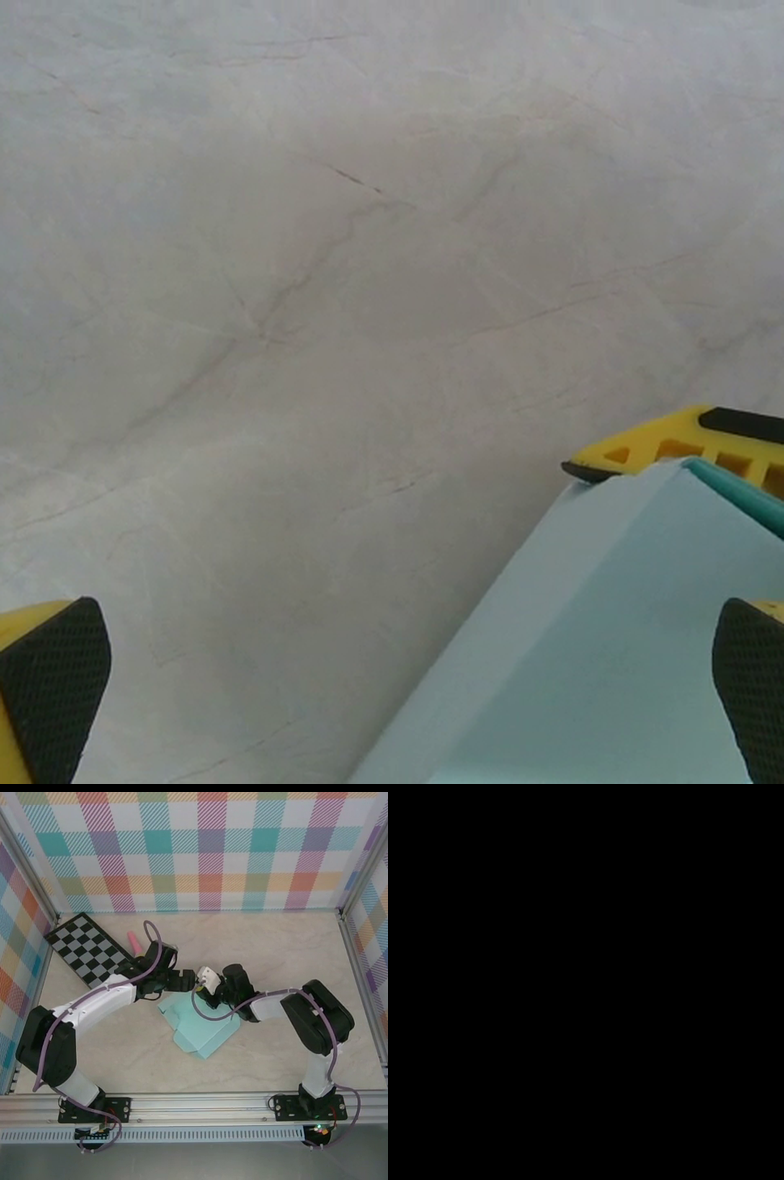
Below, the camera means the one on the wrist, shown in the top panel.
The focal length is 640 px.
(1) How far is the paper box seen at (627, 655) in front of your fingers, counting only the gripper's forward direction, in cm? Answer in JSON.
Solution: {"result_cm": 1.7}
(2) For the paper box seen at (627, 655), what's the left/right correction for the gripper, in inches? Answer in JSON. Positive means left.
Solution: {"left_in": -1.6}
